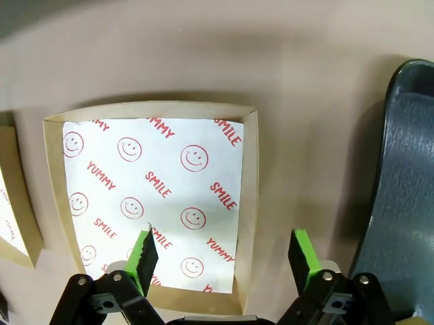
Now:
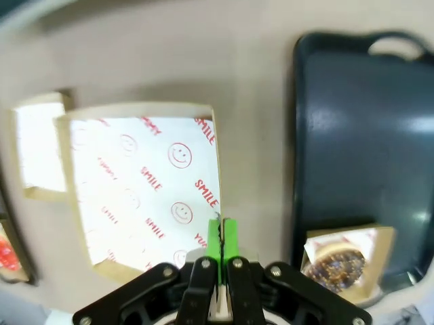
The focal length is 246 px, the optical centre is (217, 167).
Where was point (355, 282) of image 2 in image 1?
out of view
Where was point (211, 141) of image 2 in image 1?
moved
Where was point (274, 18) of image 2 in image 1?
[351, 19]
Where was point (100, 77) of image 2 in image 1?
[46, 98]
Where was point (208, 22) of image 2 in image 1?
[230, 8]
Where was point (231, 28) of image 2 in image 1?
[273, 26]
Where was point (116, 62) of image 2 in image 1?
[67, 75]
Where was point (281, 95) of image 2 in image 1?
[347, 161]
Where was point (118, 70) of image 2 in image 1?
[70, 89]
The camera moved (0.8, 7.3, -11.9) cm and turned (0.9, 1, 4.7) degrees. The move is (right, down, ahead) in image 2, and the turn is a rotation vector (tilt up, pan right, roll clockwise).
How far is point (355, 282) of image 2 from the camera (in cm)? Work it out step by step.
Same point in image 1: out of view, so can't triangulate
Depth ≈ 31.4 cm
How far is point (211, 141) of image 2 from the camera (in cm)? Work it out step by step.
Same point in image 1: it moved, so can't triangulate
Depth ≈ 15.9 cm
